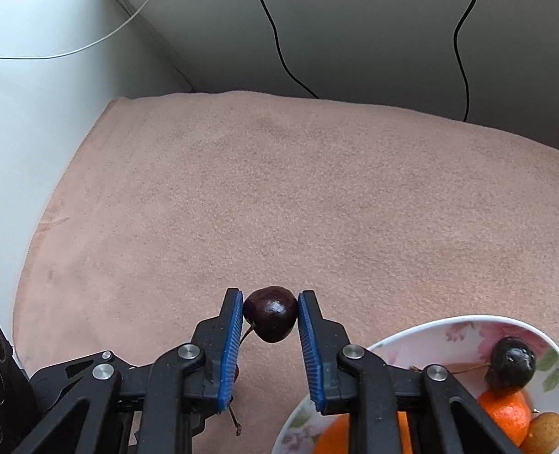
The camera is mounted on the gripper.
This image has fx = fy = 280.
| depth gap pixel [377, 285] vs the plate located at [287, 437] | 4cm |
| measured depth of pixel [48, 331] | 25cm |
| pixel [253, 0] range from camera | 26cm |
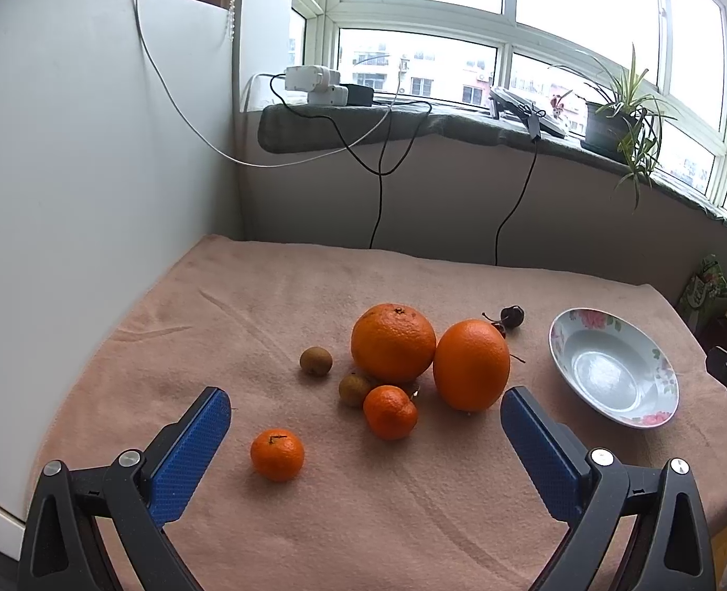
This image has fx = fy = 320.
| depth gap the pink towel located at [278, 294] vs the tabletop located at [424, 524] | 20cm |
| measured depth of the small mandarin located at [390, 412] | 21cm |
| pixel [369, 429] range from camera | 24cm |
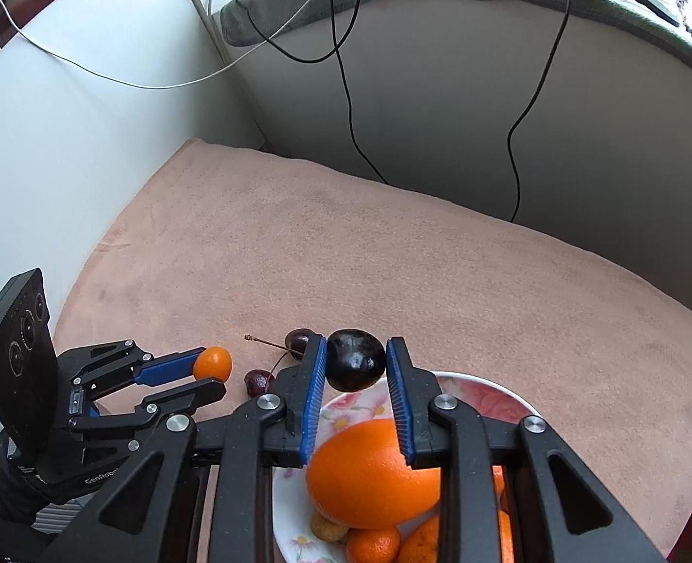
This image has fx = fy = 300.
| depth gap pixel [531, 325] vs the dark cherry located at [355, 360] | 7cm |
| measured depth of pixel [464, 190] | 39cm |
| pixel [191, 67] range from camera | 37cm |
